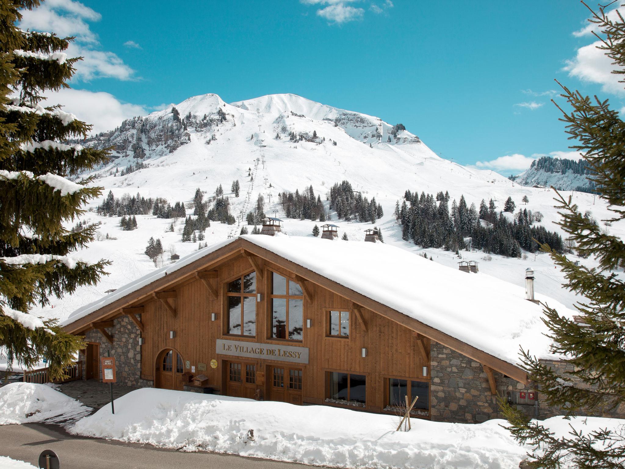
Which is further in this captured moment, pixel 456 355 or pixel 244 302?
pixel 244 302

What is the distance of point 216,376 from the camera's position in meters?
14.6

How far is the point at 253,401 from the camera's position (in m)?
11.4

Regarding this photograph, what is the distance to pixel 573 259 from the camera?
177 ft

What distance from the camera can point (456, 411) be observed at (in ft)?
35.9

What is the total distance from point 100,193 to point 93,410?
33.6 ft

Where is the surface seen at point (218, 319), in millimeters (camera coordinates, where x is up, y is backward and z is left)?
(-2996, -14719, 3319)

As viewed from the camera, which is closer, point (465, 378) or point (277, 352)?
point (465, 378)

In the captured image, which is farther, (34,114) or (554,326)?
(34,114)

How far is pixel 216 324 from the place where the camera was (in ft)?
48.5

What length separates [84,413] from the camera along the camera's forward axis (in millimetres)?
13430

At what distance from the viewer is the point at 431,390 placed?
11.4m

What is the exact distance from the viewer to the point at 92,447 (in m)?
10.6

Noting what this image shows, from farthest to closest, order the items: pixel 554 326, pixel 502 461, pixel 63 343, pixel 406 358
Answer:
pixel 406 358 > pixel 502 461 > pixel 63 343 > pixel 554 326

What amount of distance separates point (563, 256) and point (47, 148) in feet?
26.3

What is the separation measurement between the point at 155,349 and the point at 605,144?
1539 cm

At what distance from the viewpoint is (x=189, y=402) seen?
11617 millimetres

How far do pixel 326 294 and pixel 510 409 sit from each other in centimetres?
848

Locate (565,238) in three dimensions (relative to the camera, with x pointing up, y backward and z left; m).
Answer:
(-0.05, -5.16, -3.13)

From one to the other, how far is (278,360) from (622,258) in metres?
10.8

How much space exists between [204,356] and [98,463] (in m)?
5.58

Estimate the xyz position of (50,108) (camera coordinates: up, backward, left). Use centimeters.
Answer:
(228, -757, 475)

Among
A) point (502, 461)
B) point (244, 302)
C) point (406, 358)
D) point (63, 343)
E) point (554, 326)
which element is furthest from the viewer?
point (244, 302)
